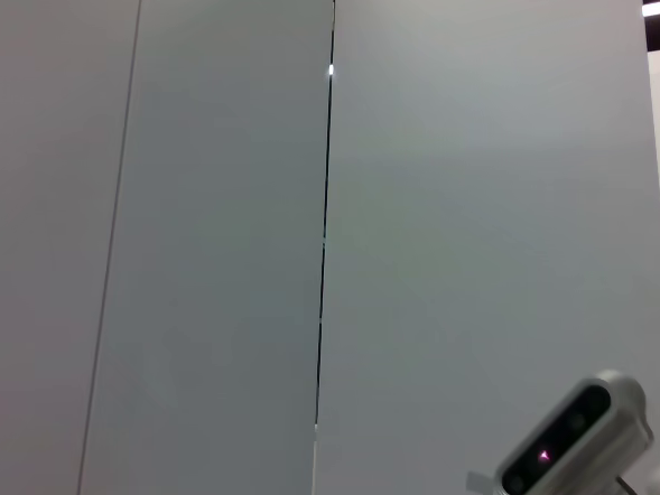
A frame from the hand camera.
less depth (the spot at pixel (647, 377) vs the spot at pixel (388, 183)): the spot at pixel (647, 377)
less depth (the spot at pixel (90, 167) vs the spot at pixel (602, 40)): the spot at pixel (90, 167)
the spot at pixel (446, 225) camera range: 82.2 centimeters
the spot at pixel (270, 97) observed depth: 78.6 centimeters
